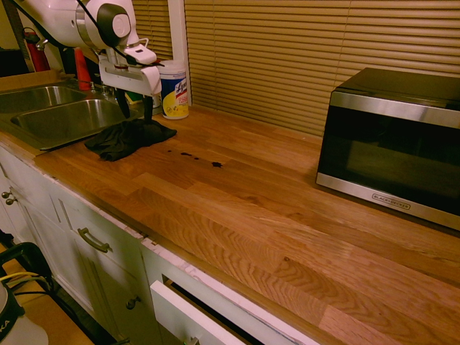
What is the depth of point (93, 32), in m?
0.596
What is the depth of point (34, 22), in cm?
58.8
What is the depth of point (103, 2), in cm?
59.5
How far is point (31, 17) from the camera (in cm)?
57.3
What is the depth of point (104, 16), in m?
0.587
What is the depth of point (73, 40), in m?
0.618
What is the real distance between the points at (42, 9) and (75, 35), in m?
0.069
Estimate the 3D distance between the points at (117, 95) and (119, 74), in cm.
7.7
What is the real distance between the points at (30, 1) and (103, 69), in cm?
26.1
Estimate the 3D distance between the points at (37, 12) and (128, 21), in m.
0.176
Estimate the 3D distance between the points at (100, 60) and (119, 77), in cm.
7.2
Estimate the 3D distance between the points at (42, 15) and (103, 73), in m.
0.234
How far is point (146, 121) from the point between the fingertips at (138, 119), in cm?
5.0
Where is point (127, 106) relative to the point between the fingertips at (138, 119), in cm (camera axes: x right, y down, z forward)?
-3.3, -3.9, 0.0
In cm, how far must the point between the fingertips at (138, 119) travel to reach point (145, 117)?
5.1
